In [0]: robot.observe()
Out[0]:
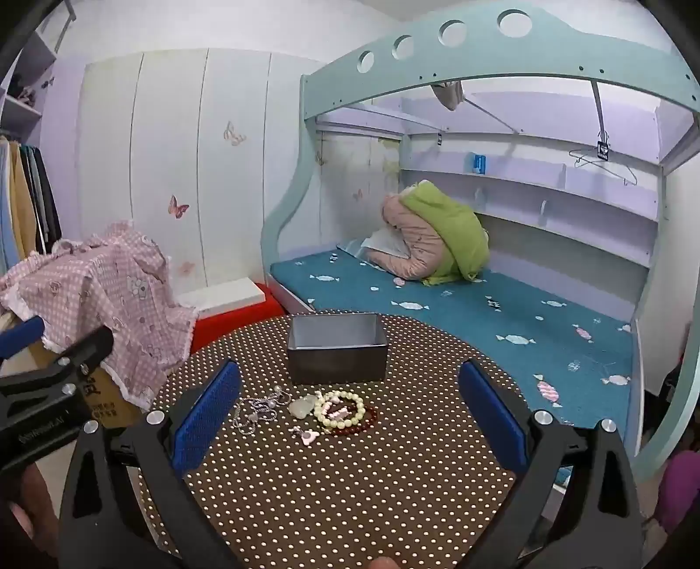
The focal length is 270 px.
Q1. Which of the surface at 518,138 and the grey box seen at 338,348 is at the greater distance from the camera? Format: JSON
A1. {"value": "surface at 518,138"}

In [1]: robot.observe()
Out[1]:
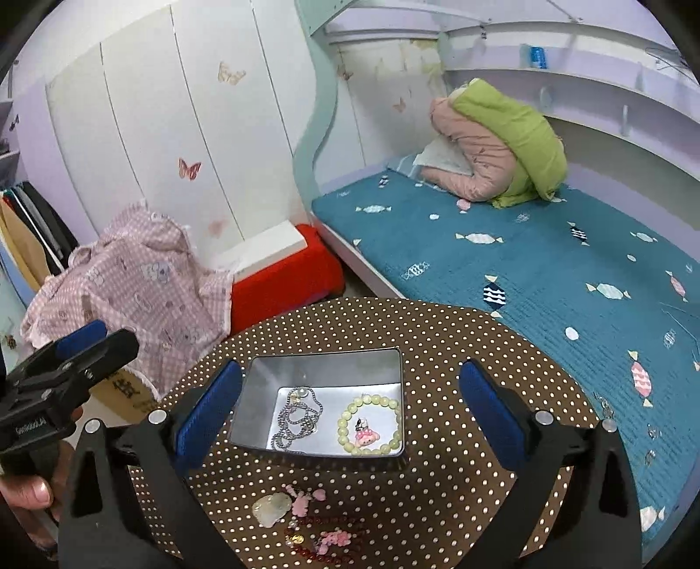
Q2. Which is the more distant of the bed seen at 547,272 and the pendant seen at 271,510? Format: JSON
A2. {"value": "bed"}

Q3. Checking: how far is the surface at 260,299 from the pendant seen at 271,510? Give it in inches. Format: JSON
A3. {"value_in": 43.4}

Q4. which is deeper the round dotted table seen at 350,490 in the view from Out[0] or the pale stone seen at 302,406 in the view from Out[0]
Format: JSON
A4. {"value": "pale stone"}

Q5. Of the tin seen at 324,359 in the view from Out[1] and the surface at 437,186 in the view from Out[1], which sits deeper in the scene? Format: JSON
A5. {"value": "surface at 437,186 in the view from Out[1]"}

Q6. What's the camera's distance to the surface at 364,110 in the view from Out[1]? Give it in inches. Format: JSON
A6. {"value_in": 50.9}

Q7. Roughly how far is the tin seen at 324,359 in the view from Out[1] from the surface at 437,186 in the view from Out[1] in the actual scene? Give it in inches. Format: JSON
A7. {"value_in": 49.5}

